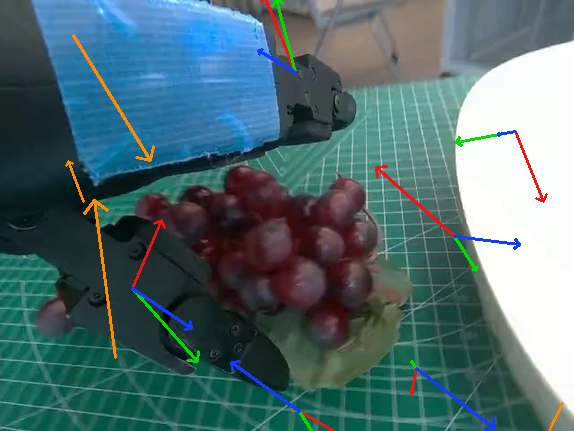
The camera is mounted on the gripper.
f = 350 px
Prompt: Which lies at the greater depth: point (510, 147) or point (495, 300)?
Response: point (510, 147)

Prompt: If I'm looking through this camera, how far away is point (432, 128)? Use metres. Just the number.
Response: 0.258

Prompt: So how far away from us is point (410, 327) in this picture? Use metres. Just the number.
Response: 0.151

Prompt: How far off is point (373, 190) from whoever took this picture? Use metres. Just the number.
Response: 0.220

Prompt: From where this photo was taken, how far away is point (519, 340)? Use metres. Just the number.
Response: 0.085

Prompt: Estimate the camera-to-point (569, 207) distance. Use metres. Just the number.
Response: 0.175

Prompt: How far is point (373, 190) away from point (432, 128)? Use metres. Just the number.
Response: 0.082

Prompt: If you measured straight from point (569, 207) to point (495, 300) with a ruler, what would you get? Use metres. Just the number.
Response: 0.121

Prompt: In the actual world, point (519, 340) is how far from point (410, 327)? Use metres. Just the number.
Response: 0.068

